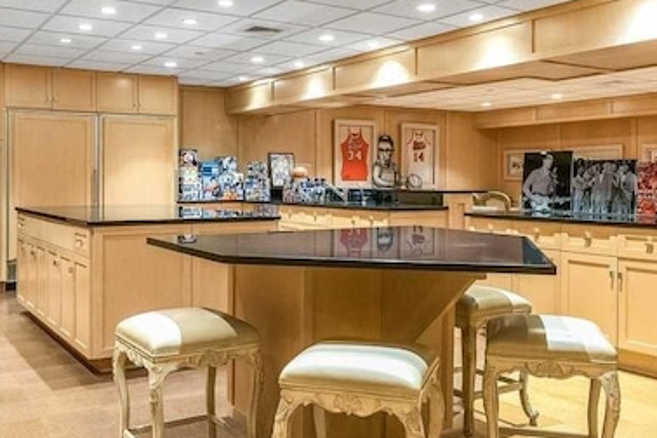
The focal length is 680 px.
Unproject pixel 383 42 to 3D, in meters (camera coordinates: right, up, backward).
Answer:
(0.51, 1.65, -6.29)

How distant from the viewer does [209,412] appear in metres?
3.04

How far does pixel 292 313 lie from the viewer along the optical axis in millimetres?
2770

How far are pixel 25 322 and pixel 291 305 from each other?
3834 millimetres

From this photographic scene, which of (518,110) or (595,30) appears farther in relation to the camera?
(518,110)

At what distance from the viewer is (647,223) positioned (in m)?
4.35

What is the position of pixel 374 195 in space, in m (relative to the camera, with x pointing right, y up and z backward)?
(0.59, 0.31, -8.80)

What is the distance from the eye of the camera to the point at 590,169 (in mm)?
5447

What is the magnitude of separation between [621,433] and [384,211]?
3.37 metres

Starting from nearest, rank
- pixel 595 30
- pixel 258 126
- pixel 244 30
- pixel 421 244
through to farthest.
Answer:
pixel 421 244 → pixel 595 30 → pixel 244 30 → pixel 258 126

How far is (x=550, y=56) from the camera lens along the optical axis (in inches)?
198

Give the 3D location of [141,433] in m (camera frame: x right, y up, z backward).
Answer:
(-0.86, -0.98, -3.13)

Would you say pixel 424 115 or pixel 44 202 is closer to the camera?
pixel 44 202

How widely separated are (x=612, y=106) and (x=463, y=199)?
8.16 ft

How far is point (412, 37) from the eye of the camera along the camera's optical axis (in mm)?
6044

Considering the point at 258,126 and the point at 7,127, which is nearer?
the point at 7,127

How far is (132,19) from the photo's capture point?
533 cm

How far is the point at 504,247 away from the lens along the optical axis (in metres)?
2.62

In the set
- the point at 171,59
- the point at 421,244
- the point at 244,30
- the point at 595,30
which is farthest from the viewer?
the point at 171,59

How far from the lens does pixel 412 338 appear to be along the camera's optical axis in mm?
2788

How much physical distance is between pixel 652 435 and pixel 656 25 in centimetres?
250

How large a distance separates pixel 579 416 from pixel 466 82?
3582 millimetres

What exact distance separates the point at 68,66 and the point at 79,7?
2795 mm
